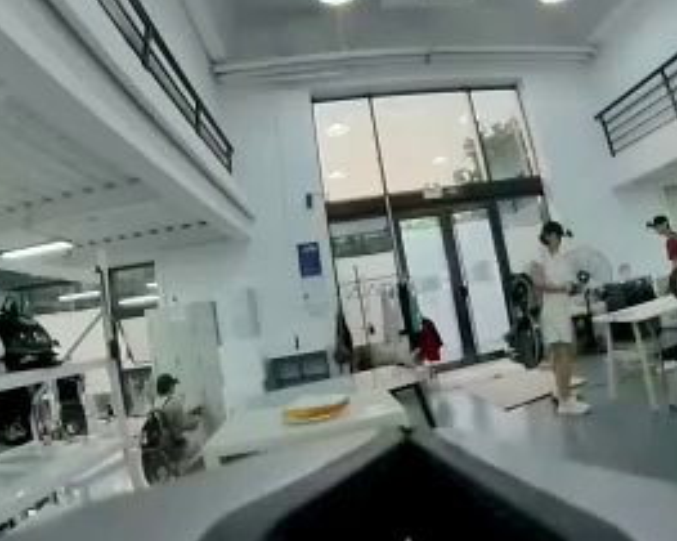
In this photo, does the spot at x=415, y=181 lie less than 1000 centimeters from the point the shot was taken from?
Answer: Yes
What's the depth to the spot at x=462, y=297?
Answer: 537 centimeters
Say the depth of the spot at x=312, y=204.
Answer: 524 centimeters
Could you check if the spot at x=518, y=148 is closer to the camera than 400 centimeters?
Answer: No
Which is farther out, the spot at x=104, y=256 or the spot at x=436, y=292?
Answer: The spot at x=436, y=292
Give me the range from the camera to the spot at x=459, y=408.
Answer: 368 centimeters
